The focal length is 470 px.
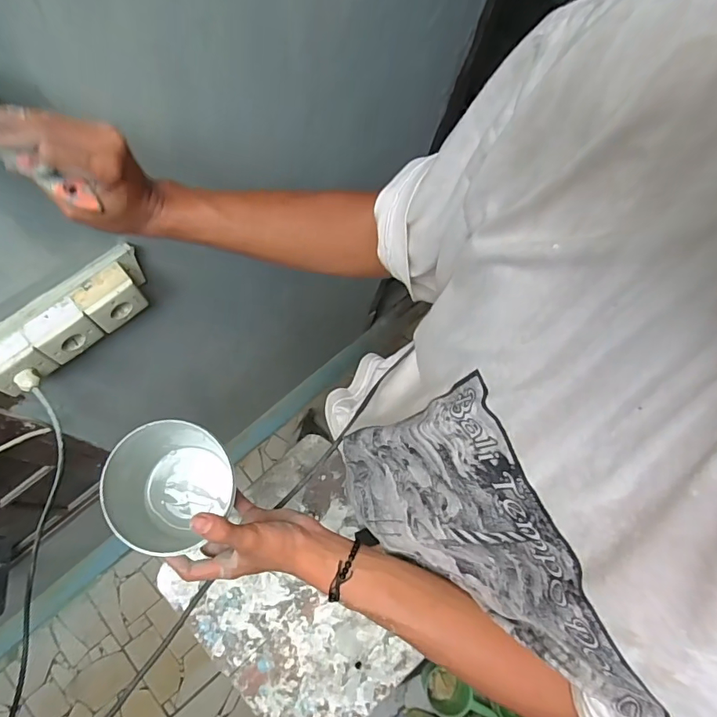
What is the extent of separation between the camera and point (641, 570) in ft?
0.694

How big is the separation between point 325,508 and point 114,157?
21.80 inches

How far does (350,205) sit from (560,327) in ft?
0.955

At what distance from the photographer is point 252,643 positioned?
667 mm

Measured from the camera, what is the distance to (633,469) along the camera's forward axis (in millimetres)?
203

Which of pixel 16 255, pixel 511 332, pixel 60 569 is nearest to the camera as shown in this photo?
pixel 511 332

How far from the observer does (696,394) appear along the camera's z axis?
0.181 metres

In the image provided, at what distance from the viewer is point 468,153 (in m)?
0.302

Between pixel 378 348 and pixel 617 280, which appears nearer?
pixel 617 280

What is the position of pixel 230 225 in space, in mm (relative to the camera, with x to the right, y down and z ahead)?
(-129, -131, 462)

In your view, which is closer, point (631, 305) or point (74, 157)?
point (631, 305)

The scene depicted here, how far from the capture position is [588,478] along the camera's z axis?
0.221 meters

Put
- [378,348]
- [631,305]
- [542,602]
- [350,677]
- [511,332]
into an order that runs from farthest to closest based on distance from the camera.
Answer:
[378,348]
[350,677]
[542,602]
[511,332]
[631,305]

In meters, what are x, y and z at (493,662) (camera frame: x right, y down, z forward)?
(0.110, 0.256, 0.397)

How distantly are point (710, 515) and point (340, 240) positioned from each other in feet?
1.191

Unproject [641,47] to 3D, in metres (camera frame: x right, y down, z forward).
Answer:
(0.100, -0.111, 0.193)

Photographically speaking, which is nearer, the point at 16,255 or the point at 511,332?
the point at 511,332

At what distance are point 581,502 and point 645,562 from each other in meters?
0.032

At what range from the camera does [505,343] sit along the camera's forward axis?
0.249 metres

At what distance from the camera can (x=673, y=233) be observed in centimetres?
19.2

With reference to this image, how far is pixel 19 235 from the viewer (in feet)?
1.893

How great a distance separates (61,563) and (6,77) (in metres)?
2.000

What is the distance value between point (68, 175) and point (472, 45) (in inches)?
40.07
